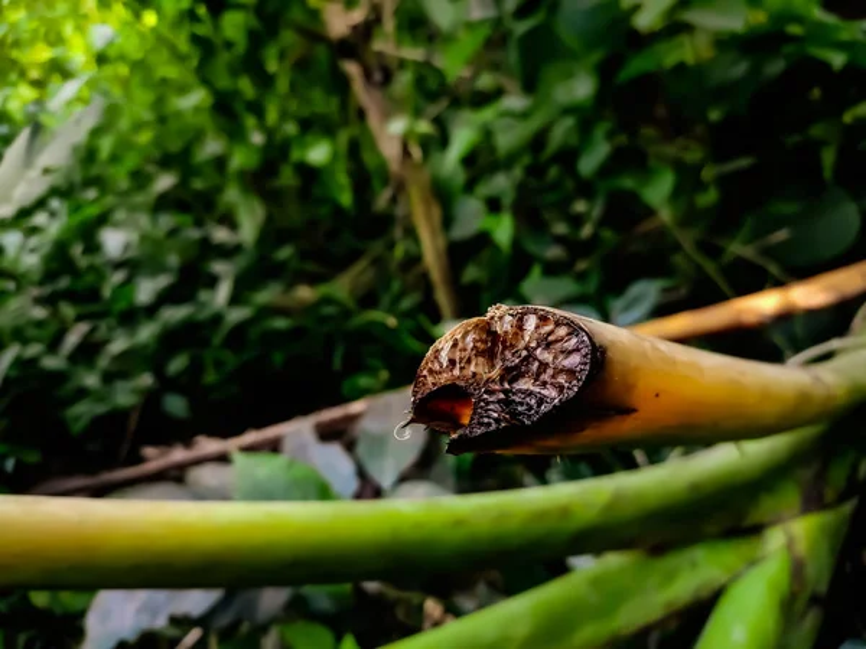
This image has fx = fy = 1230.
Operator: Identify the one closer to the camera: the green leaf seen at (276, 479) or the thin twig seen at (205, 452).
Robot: the green leaf
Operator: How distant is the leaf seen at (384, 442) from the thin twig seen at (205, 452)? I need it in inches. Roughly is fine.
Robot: approximately 4 in
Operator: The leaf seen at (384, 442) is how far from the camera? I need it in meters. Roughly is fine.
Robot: approximately 0.55 m
